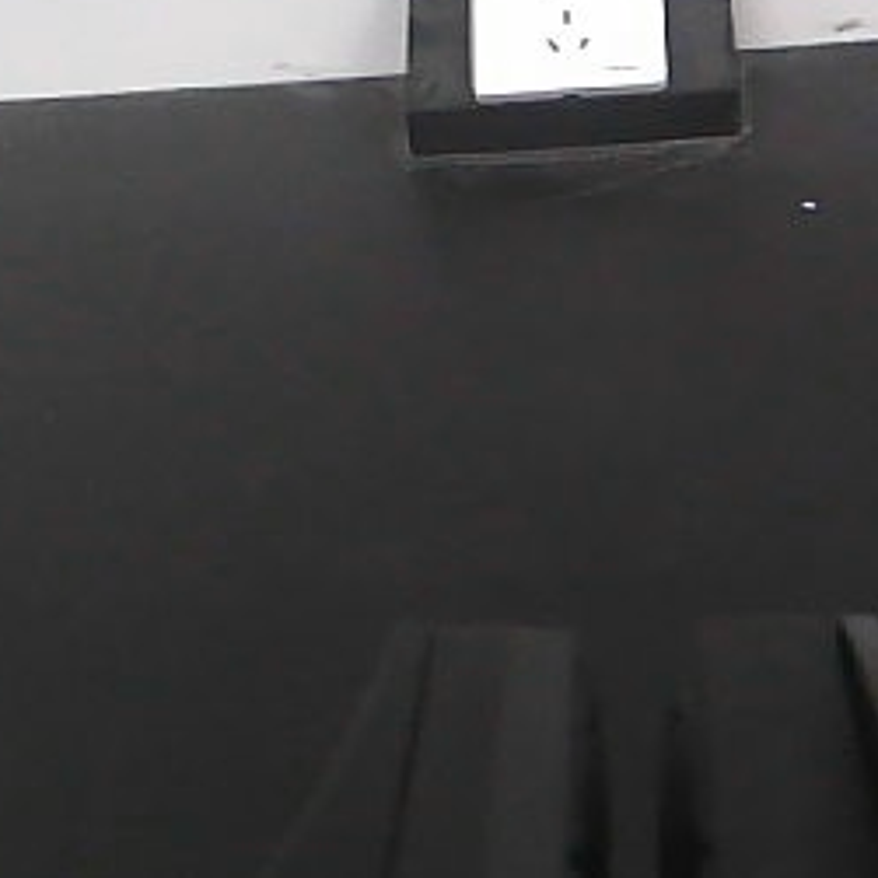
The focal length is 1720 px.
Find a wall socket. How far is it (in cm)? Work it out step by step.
Position in the image: (568, 5)
Opposite edges: (474, 18), (663, 6)
Apparent size = √((663 - 474)² + (18 - 6)²) = 189 px
Physical size ≈ 8.4 cm
Distance = focal length · physical size / apparent size = 1720 · 8.4 / 189 = 76.4 cm
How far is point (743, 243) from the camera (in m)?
0.685
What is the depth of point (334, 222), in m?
0.725
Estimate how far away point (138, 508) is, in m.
0.575
